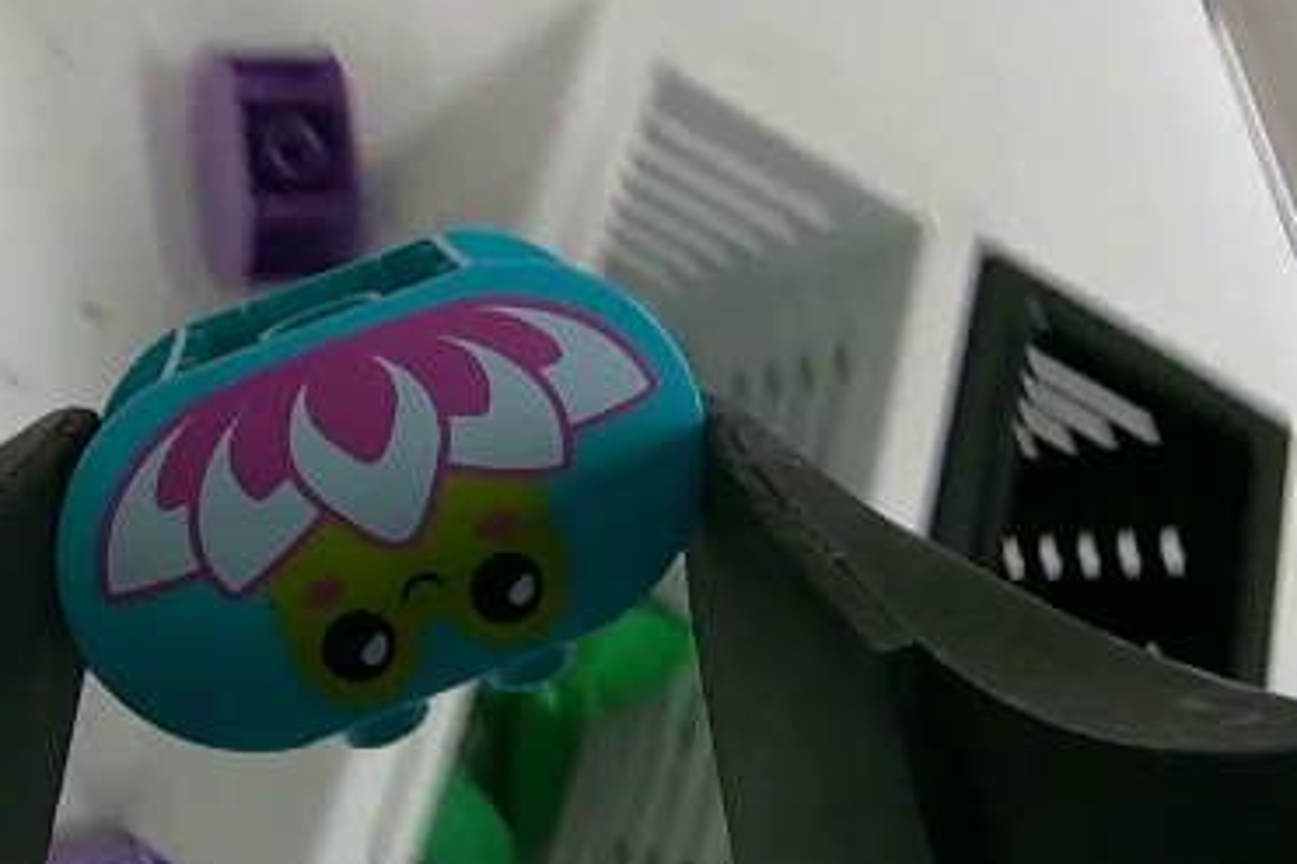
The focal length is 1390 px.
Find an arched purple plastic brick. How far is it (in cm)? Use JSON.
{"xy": [277, 155], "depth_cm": 35.1}
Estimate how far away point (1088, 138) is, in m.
0.532
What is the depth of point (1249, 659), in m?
0.318
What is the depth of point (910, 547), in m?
0.099
